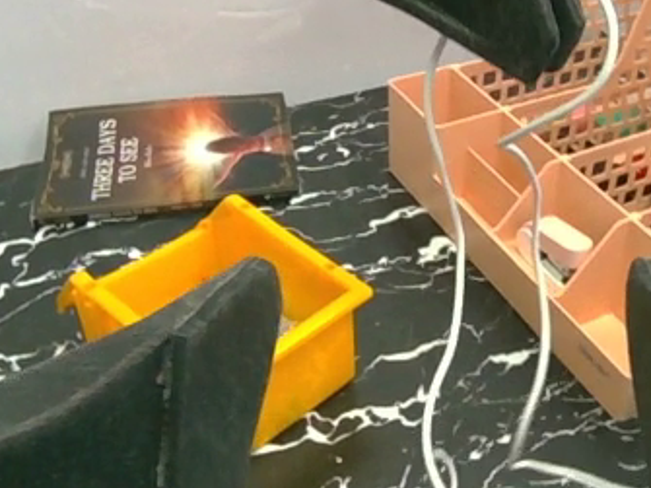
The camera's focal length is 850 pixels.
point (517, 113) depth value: 68.2 cm
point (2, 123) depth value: 81.0 cm
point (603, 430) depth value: 52.2 cm
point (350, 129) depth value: 81.0 cm
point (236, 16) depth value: 81.8 cm
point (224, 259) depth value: 63.7 cm
